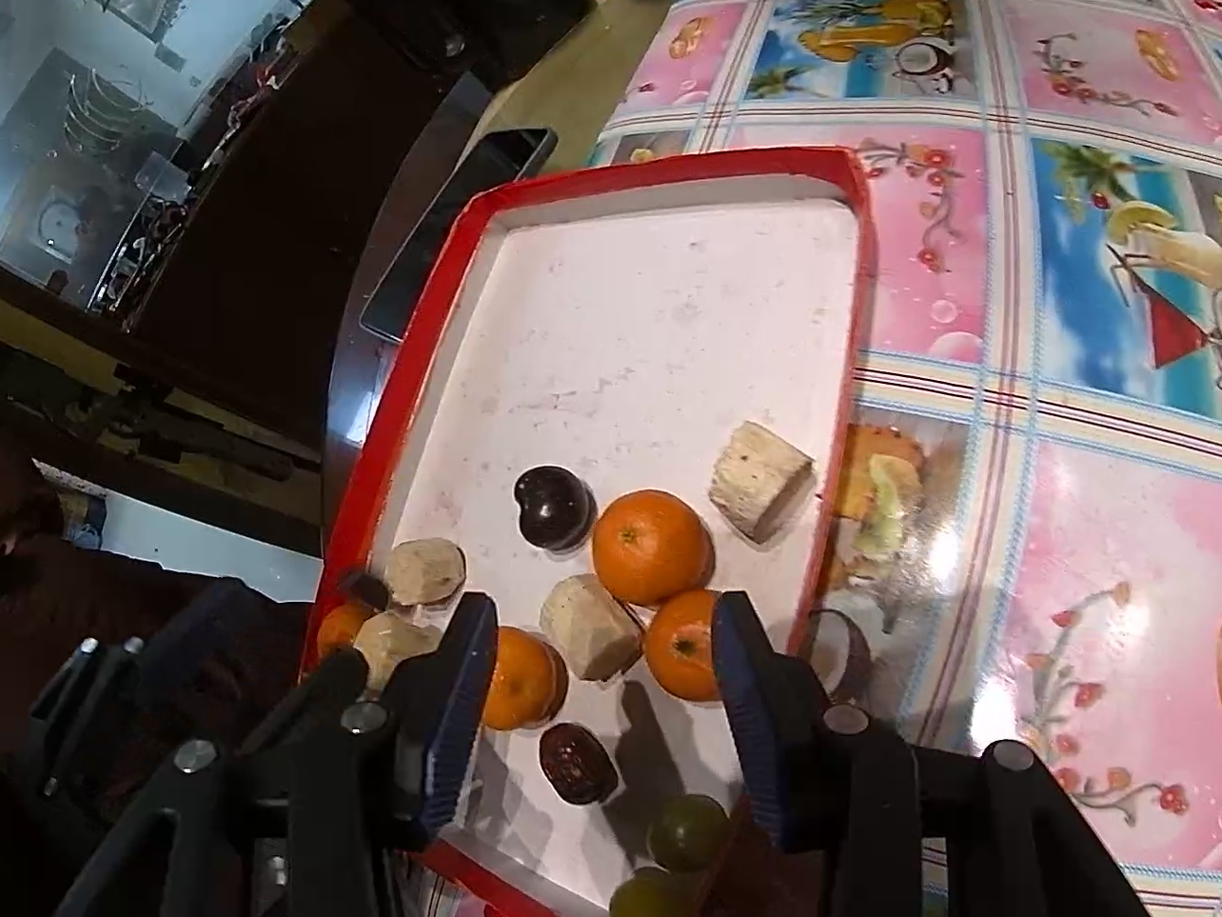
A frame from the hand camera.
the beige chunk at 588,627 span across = 2.5cm
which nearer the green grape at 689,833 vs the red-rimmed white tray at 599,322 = the green grape
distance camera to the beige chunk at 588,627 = 17.9cm
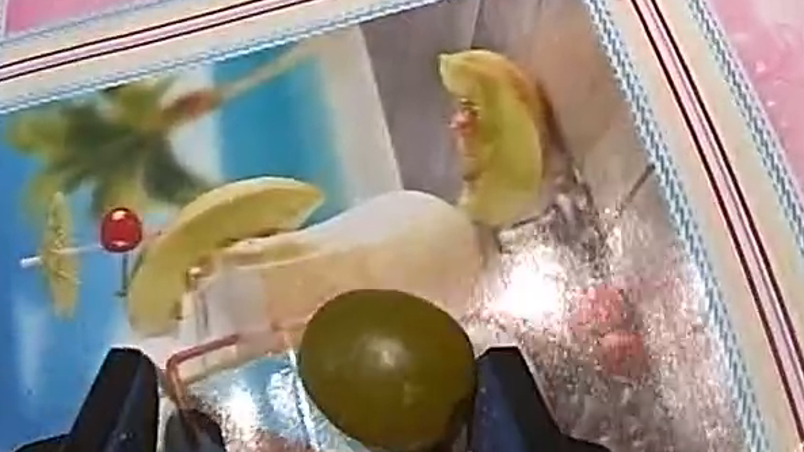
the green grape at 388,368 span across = 2.7cm
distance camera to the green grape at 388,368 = 11.5cm
